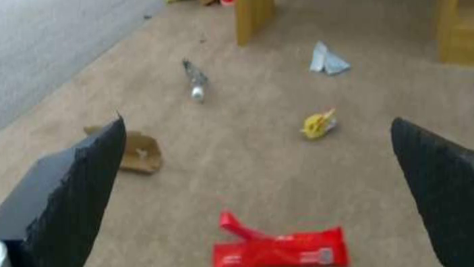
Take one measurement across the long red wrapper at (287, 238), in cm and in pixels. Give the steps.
Real size ≈ 23.0 cm
Edges: (218, 242), (344, 236)
Size in the image = √((344 − 218)² + (242 − 236)²) = 126 px
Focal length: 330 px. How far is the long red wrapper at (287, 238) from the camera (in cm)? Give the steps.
Distance = focal length × real size ÷ size in the image = 330 × 23.0 ÷ 126 = 60.2 cm
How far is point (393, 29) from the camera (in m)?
1.186
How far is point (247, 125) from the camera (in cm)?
88.4
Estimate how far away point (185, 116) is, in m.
0.953
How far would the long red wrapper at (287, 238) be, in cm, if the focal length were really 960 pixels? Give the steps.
Distance = focal length × real size ÷ size in the image = 960 × 23.0 ÷ 126 = 175.2 cm
